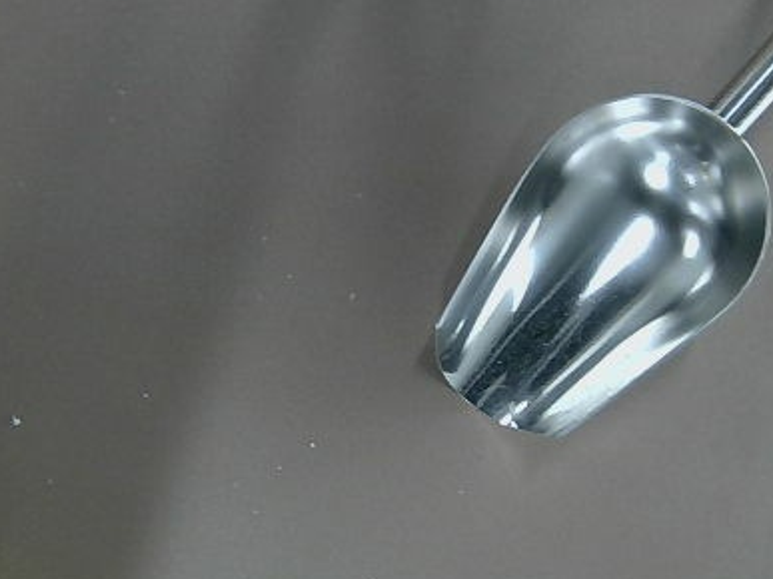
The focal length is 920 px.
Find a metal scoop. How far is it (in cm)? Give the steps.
Position in the image: (604, 262)
Edges: (613, 99), (756, 269)
Size in the image = √((756 - 613)² + (269 - 99)²) = 222 px
Physical size ≈ 8.7 cm
Depth = focal length × physical size / size in the image = 920 × 8.7 / 222 = 36.1 cm
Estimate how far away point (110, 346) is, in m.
0.374
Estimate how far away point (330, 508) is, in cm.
38.1
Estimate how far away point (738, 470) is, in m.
0.400
